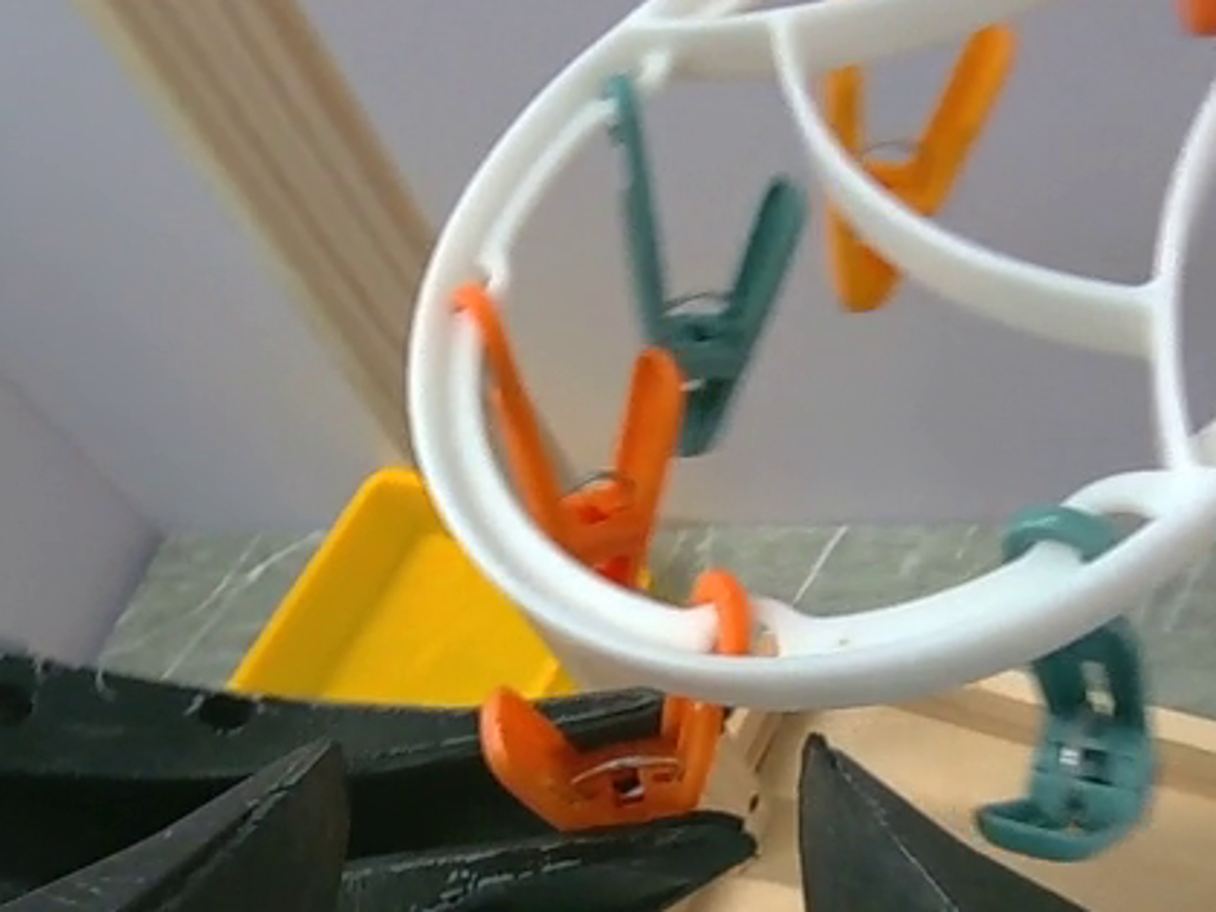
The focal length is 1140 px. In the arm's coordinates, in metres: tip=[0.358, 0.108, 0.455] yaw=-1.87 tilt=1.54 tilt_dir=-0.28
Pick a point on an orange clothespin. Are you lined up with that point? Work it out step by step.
Orange clothespin: pixel (638, 780)
Spot straight below the gripper: (646, 861)
Gap right in the image ≈ 0.000 m
Gap up in the image ≈ 0.014 m
Image right, in the arm's axes = (cos(yaw), sin(yaw)) = (cos(-1.87), sin(-1.87)) = (-0.295, -0.956)
Image up, in the arm's axes = (-sin(yaw), cos(yaw)) = (0.956, -0.295)
Move = gap right × image right + gap up × image up = 0.000 × (-0.295, -0.956) + 0.014 × (0.956, -0.295) = (0.013, -0.004) m
Target = tip + move = (0.358, 0.108) + (0.013, -0.004) = (0.371, 0.104) m
Length of the move = √(0.013² + (-0.004)²) = 0.014 m
Lined up (within 0.02 m)? 0.014 < 0.02, so yes
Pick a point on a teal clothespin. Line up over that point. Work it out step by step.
Teal clothespin: pixel (710, 331)
Spot straight below the gripper: (646, 861)
Gap right in the image ≈ 0.023 m
Gap up in the image ≈ 0.086 m
Image right, in the arm's axes = (cos(yaw), sin(yaw)) = (cos(-1.87), sin(-1.87)) = (-0.295, -0.956)
Image up, in the arm's axes = (-sin(yaw), cos(yaw)) = (0.956, -0.295)
Move = gap right × image right + gap up × image up = 0.023 × (-0.295, -0.956) + 0.086 × (0.956, -0.295) = (0.075, -0.047) m
Target = tip + move = (0.358, 0.108) + (0.075, -0.047) = (0.433, 0.061) m
Length of the move = √(0.075² + (-0.047)²) = 0.089 m
Lined up to begin with (within 0.02 m)? 0.089 ≥ 0.02, so no
